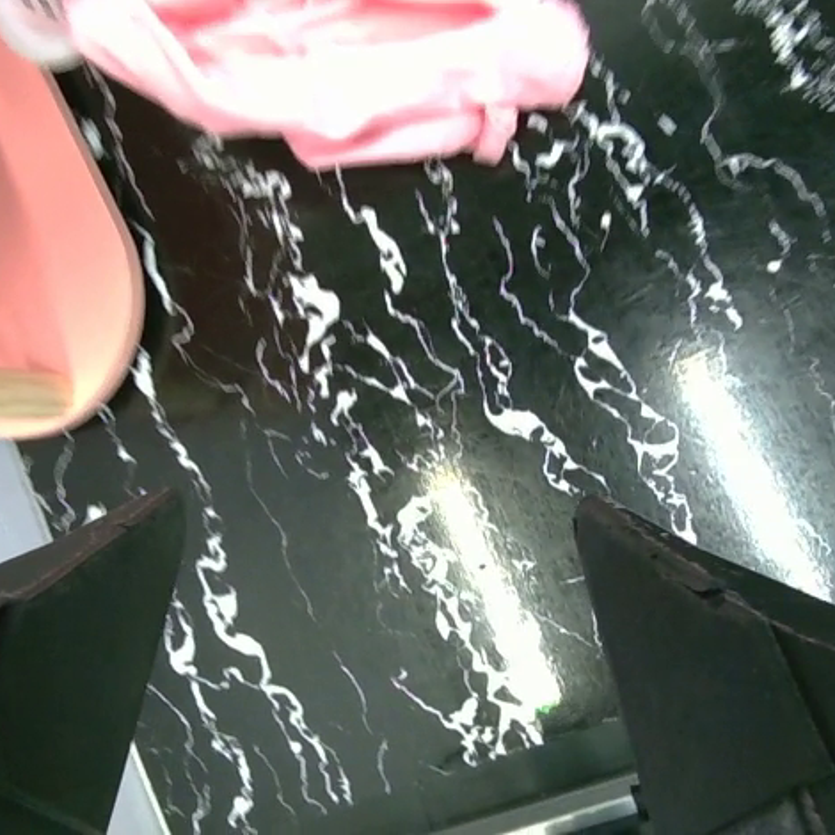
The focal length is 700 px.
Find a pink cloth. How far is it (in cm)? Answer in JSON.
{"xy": [363, 71], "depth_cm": 34.6}
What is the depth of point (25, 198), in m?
0.433
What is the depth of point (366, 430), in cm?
41.7
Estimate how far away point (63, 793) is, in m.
0.095
